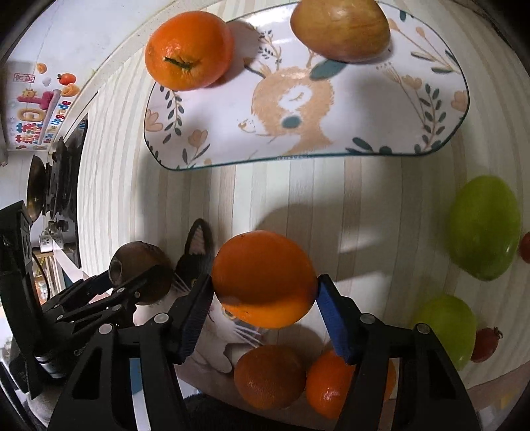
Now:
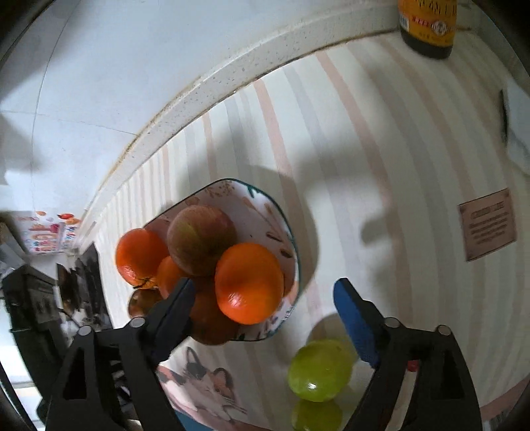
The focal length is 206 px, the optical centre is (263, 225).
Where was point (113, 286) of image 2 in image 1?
[93, 160]
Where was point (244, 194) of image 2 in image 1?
[392, 16]
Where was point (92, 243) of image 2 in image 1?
[83, 118]
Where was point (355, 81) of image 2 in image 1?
out of view
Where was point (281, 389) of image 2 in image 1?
[381, 299]
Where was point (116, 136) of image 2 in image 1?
out of view
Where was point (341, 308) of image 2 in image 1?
on the gripper
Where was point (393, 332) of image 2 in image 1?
on the gripper
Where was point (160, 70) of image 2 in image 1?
out of view
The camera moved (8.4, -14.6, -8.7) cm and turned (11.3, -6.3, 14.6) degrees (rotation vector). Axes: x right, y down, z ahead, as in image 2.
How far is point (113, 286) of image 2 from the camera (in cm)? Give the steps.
Same point in image 1: (93, 160)
Lens distortion: too large to triangulate
Estimated depth ≈ 41.8 cm
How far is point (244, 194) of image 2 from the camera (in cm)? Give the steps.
Same point in image 1: (392, 16)
Lens distortion: too large to triangulate
Estimated depth ≈ 18.1 cm
